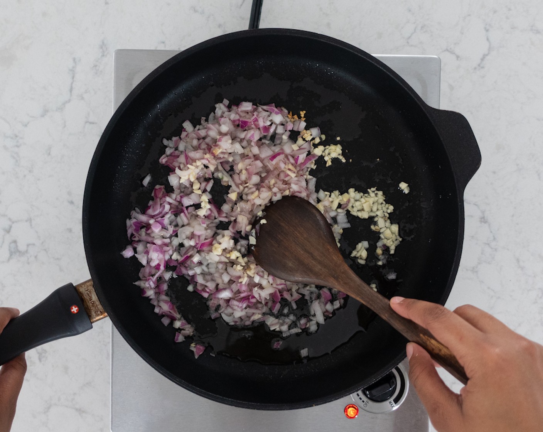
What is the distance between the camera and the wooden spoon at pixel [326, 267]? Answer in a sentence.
The distance from the camera to the wooden spoon at pixel [326, 267] is 0.450 m.

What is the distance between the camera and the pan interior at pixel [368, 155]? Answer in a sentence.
The distance from the camera to the pan interior at pixel [368, 155] is 0.498 m.

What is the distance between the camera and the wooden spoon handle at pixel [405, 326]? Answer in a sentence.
The distance from the camera to the wooden spoon handle at pixel [405, 326] is 0.400 m.

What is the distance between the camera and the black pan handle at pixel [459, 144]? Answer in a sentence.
The distance from the camera to the black pan handle at pixel [459, 144] is 0.454 m.

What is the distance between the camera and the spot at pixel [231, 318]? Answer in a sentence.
The distance from the camera to the spot at pixel [231, 318] is 0.488 m.

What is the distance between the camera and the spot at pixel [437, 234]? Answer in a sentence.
The distance from the camera to the spot at pixel [437, 234] is 0.493 m.

